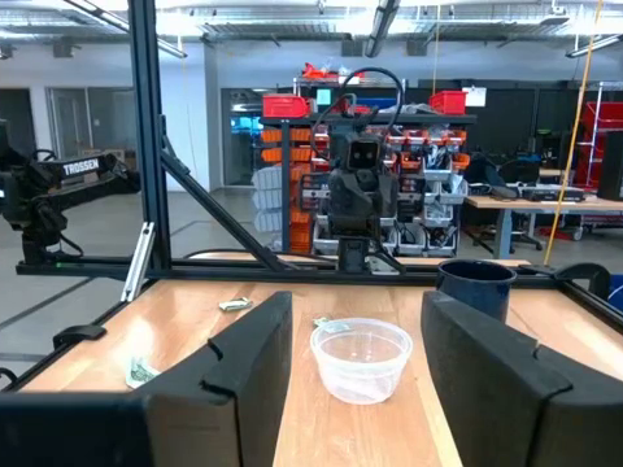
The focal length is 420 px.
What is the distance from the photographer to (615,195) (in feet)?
7.283

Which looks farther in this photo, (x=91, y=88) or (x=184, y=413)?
(x=91, y=88)

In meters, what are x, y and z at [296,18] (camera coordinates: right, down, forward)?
(-0.162, -2.352, 4.606)

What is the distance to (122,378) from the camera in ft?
1.497

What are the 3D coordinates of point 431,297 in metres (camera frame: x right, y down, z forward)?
(0.029, 0.015, 0.100)

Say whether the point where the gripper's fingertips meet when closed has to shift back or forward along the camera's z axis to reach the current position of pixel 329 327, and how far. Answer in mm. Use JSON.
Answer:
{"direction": "forward", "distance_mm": 357}

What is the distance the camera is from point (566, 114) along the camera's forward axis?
4222 mm

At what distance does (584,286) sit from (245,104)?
16.485ft

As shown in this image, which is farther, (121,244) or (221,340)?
(121,244)

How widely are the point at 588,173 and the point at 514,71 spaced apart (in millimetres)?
2664

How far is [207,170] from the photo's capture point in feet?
17.645

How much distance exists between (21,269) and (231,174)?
476.5 cm

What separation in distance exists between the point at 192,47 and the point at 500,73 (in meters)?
3.723

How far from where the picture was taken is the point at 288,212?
2761 millimetres

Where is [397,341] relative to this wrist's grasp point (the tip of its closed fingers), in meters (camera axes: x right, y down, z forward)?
(0.082, 0.098, 0.344)

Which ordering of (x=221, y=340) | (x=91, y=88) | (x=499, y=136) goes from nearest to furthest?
(x=221, y=340), (x=499, y=136), (x=91, y=88)

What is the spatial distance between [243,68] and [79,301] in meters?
3.606

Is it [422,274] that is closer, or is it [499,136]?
[422,274]

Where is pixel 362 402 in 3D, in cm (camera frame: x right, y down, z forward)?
(5.1, 16.8, 41.6)

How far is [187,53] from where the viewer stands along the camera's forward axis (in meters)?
5.253

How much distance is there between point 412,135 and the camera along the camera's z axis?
2329 mm

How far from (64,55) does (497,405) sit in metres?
6.176

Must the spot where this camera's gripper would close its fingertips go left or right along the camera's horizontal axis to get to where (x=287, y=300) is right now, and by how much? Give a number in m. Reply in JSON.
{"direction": "left", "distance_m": 0.017}

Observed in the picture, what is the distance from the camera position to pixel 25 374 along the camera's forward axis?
462 millimetres

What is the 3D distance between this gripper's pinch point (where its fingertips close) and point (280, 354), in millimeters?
29

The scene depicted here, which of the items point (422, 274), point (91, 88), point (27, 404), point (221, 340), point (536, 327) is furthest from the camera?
point (91, 88)

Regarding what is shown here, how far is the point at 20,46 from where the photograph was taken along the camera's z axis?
501.3 centimetres
